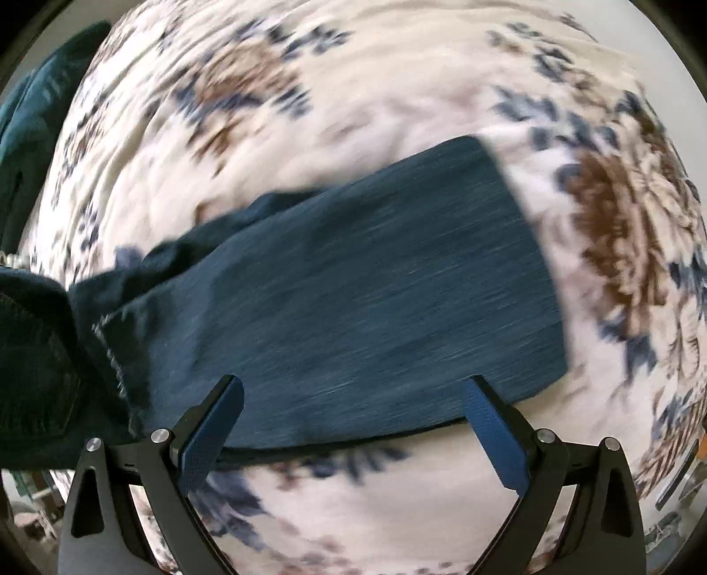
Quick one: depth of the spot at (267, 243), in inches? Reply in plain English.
The spot at (267, 243) sits 5.3 inches from the camera.
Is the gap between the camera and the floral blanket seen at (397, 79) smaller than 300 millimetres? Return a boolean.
True
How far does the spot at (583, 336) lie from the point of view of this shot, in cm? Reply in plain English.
The z-distance from the camera to the spot at (583, 336) is 12.3 centimetres.
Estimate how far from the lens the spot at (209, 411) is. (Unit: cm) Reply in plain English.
The camera is separated from the spot at (209, 411) by 7.5 centimetres.
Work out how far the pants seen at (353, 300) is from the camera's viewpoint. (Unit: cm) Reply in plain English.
From where the picture was taken, the pants seen at (353, 300) is about 13.0 centimetres away.
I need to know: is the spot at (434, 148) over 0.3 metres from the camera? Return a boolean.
False
